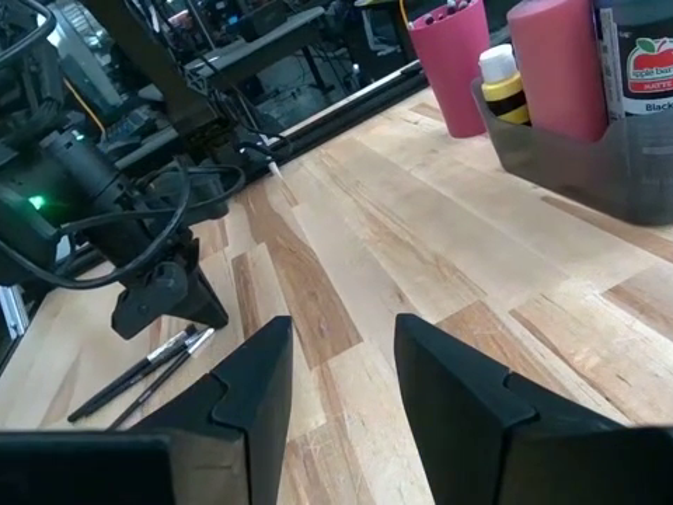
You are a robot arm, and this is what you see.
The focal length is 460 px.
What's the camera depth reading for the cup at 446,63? Around 48.0 cm.
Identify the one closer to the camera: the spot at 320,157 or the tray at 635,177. It looks like the tray at 635,177 is nearer.
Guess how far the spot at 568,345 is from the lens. 25.8 cm or so.
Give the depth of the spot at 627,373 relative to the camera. That's 23.2 cm.
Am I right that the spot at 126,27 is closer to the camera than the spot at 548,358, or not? no
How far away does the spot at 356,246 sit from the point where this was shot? It's about 43.5 cm away.
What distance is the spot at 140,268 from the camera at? Close to 33.7 cm.
